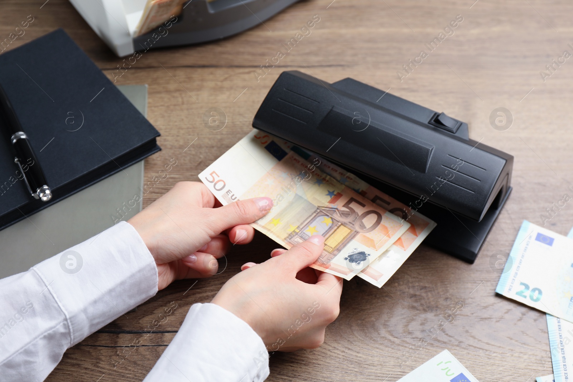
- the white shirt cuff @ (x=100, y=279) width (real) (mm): 66
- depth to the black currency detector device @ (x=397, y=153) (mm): 420
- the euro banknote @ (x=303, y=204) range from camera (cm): 44.9
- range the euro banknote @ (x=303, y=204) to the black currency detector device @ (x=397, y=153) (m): 0.076
